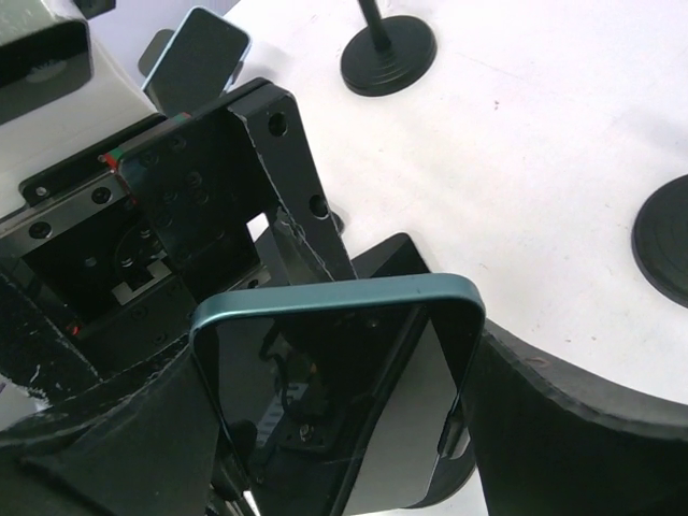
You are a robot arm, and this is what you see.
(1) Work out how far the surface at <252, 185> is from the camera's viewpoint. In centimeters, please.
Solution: 16cm
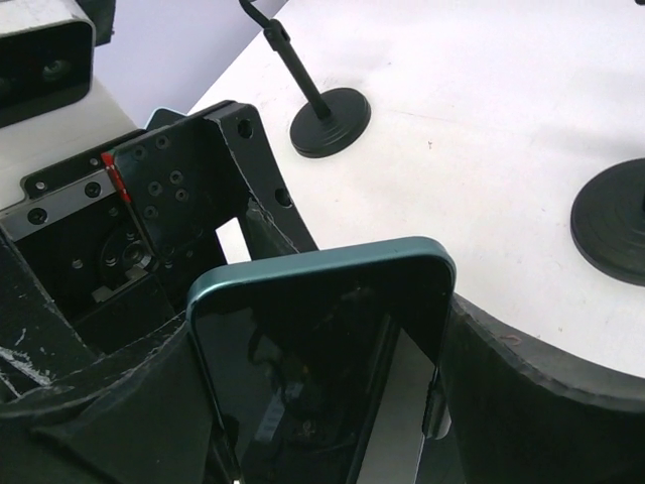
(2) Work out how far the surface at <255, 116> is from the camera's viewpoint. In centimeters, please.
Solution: 18cm
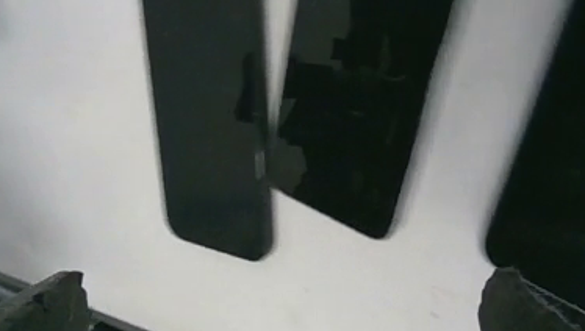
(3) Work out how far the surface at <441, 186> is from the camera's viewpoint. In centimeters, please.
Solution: 28cm
